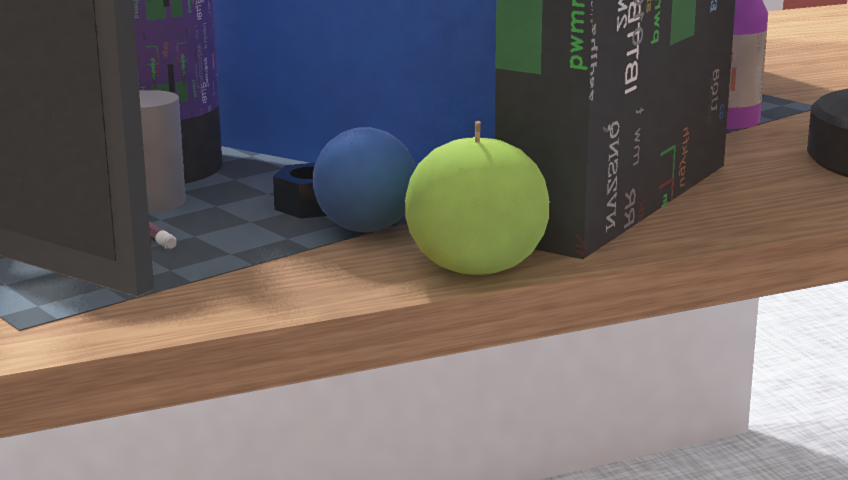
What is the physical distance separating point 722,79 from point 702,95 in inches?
1.22

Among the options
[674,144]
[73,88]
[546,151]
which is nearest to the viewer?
[73,88]

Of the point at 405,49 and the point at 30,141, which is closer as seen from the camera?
the point at 30,141

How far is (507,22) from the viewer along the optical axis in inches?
27.99

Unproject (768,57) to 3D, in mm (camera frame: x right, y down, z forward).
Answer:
(287, -152, 1175)

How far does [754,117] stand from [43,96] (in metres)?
0.61

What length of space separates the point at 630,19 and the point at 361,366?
226 millimetres

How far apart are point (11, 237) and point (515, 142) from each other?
0.30m

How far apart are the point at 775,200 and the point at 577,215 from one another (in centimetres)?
16.0

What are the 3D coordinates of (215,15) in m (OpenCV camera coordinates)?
(-0.133, -0.143, 0.900)

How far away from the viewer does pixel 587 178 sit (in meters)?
0.71

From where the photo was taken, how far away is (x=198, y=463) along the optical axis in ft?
5.17

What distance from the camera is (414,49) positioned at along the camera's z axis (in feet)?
2.71

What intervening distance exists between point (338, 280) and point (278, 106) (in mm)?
222

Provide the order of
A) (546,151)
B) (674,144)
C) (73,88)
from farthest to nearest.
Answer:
(674,144), (546,151), (73,88)

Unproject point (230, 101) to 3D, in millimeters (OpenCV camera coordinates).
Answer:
(-126, -90, 914)

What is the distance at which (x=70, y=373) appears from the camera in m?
0.61

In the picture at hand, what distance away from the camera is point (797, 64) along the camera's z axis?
1.15m

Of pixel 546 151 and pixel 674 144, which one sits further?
pixel 674 144

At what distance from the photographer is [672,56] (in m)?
0.78

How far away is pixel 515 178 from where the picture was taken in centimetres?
67.9

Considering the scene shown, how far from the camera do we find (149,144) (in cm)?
79.0

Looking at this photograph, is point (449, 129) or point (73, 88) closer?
point (73, 88)
